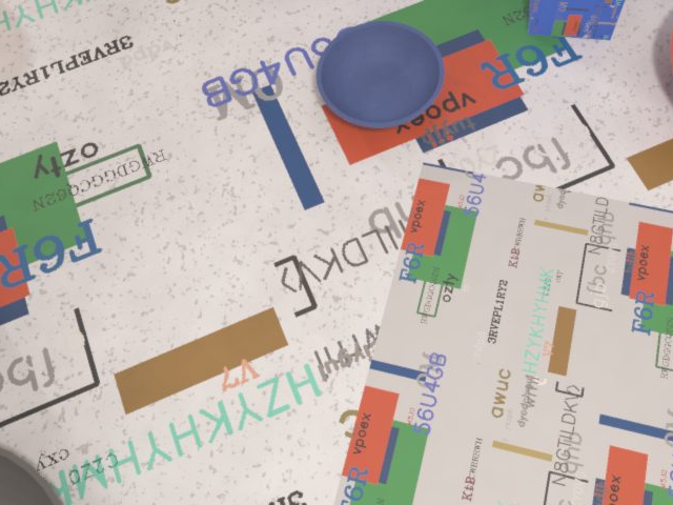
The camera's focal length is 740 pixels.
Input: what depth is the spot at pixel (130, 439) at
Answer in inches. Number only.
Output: 15.7
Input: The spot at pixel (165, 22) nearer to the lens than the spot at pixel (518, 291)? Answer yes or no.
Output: No.
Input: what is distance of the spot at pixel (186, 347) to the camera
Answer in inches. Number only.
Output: 16.4
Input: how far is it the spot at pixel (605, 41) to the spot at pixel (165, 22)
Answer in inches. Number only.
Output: 11.5
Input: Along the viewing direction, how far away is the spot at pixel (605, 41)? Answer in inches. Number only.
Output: 18.5
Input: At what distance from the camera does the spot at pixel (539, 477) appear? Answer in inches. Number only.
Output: 14.6
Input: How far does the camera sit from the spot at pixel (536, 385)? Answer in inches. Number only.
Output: 15.3
